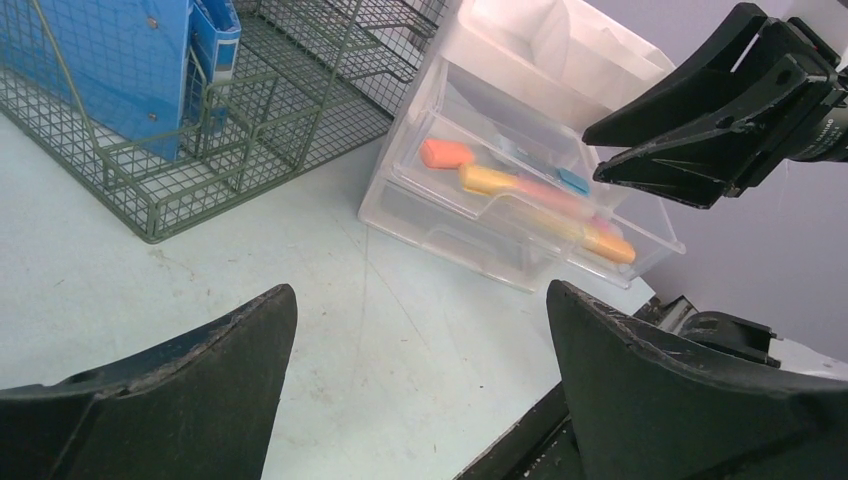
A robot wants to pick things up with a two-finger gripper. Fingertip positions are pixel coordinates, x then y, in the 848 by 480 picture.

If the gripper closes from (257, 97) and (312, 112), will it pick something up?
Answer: No

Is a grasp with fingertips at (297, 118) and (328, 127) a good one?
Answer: Yes

